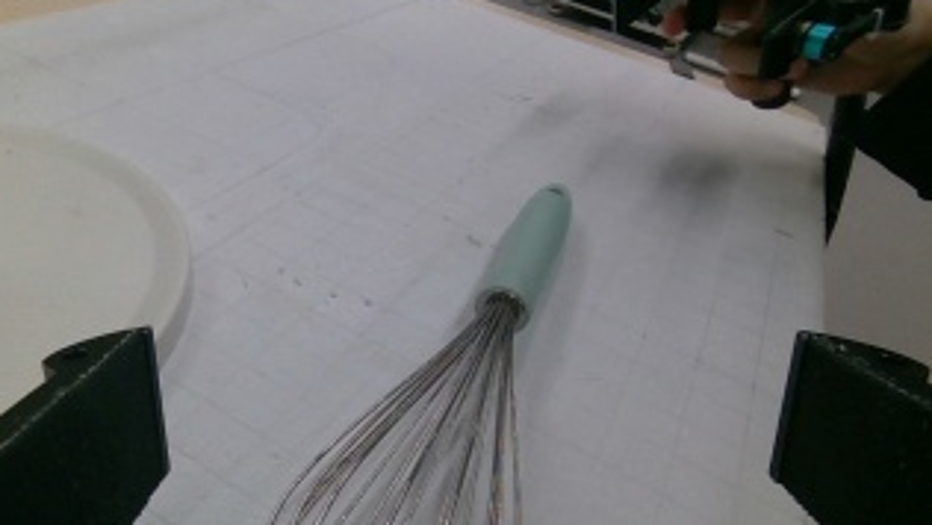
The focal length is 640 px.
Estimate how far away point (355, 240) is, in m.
0.290
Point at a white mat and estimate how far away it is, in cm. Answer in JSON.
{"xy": [367, 143], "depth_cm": 36.9}
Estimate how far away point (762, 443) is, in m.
0.235
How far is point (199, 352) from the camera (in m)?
0.221
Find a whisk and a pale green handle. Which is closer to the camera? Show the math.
Whisk: pixel (426, 467), depth ~ 20.0 cm
Pale green handle: pixel (526, 252), depth ~ 26.1 cm
Comparison: 20.0 < 26.1
Closer to the camera: whisk
